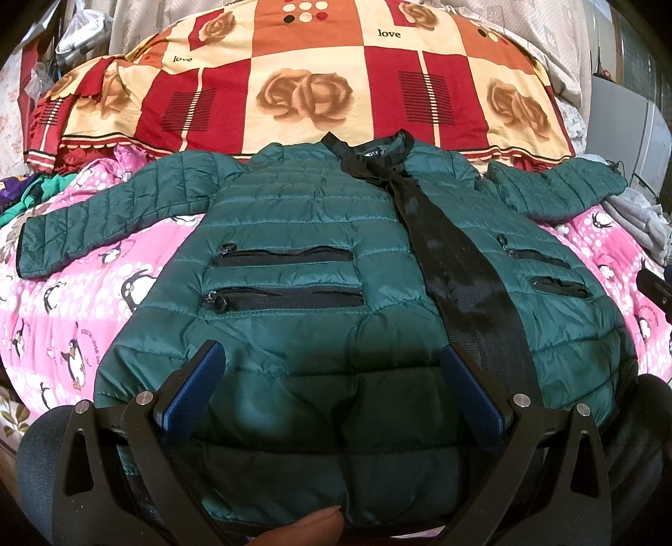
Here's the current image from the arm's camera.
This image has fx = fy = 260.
### Depth-wise, how much farther is the spot at (404, 115) than the spot at (337, 261)?
(a) 26.6 cm (b) 13.9 cm
a

### Can you estimate how far the spot at (337, 261) is from the spot at (404, 115)?
(a) 44.6 cm (b) 70.1 cm
a

### What distance separates the spot at (498, 149) from the camera?
(a) 44.6 cm (b) 96.1 cm
a

### How far back from the lens is the spot at (164, 115)?
(a) 21.5 cm (b) 40.6 cm
b

### What distance is there between the spot at (224, 442) and the spot at (498, 149)?
(a) 66.1 cm (b) 16.9 cm (c) 33.4 cm
a

